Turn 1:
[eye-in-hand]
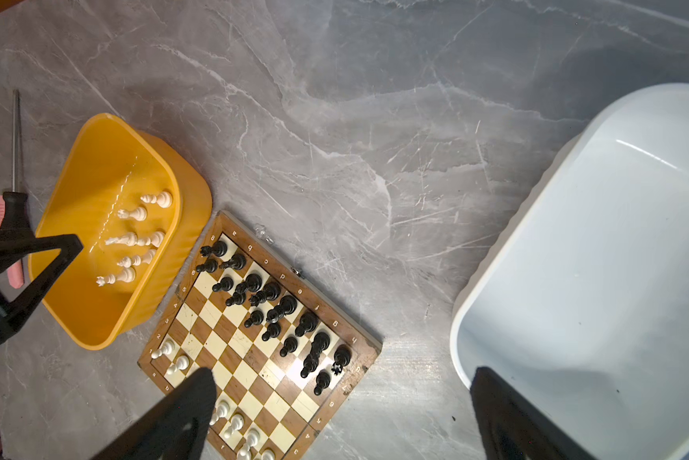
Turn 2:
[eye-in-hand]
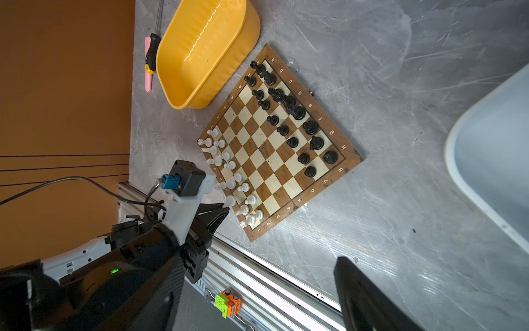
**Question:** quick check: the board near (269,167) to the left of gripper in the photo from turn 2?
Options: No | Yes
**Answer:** No

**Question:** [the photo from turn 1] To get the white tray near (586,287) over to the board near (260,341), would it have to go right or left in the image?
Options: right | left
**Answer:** left

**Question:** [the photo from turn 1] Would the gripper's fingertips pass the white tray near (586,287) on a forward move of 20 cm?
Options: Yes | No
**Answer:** Yes

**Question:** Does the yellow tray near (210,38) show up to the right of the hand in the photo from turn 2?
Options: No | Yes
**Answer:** No

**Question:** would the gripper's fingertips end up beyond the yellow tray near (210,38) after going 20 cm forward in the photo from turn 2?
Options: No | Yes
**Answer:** No

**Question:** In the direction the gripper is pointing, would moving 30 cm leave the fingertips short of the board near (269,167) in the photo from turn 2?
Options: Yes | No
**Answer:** No

